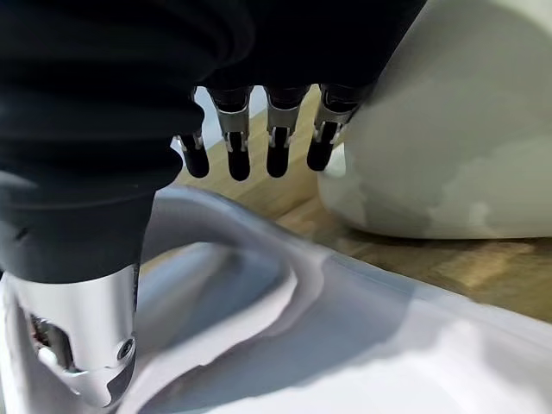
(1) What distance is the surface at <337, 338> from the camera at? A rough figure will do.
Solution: 12 cm.
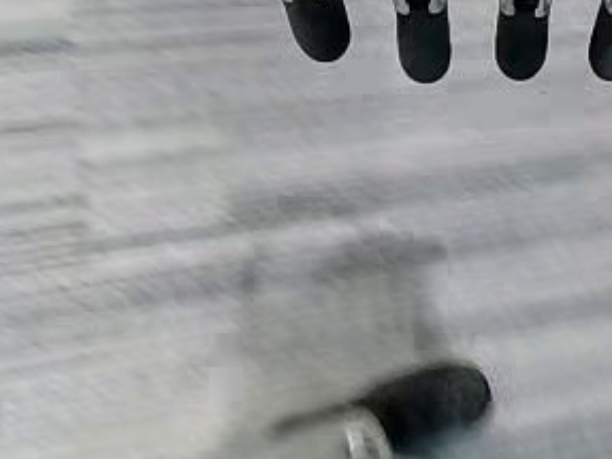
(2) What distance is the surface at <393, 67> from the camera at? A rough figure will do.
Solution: 58 cm.
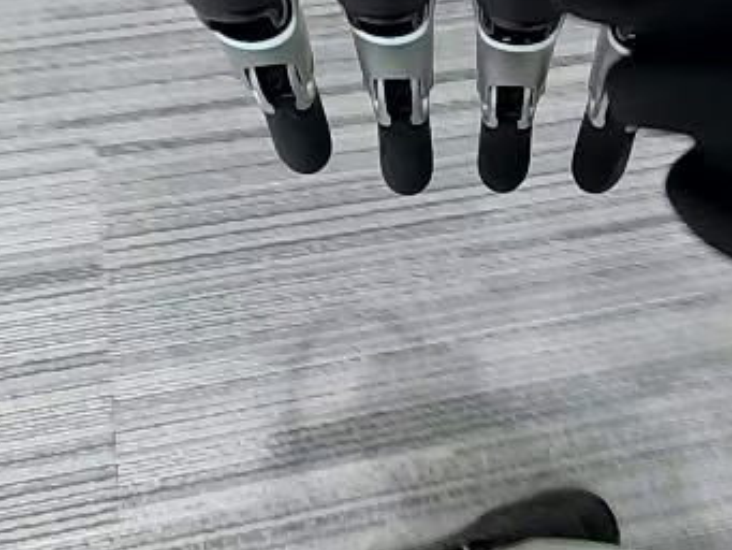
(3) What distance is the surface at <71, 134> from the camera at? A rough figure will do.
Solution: 56 cm.
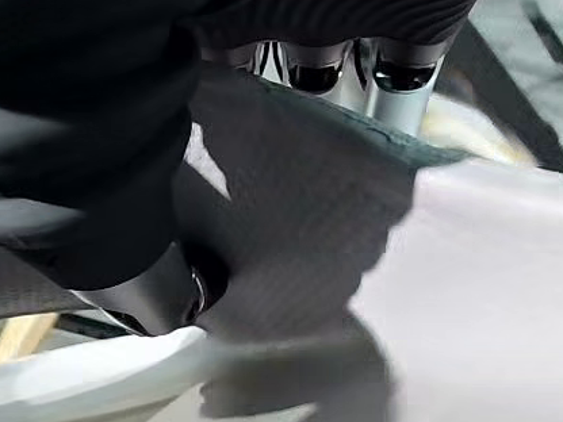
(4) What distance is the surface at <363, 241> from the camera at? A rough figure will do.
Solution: 9 cm.
